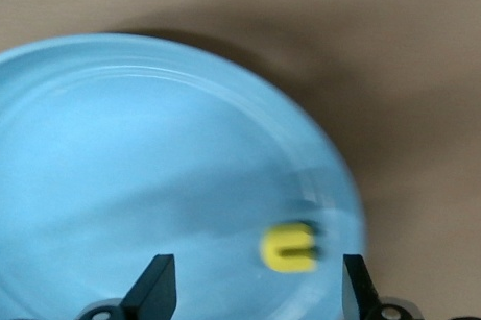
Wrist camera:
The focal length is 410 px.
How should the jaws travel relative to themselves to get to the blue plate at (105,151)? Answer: left: 6.9 cm / up: 4.6 cm / forward: 1.9 cm
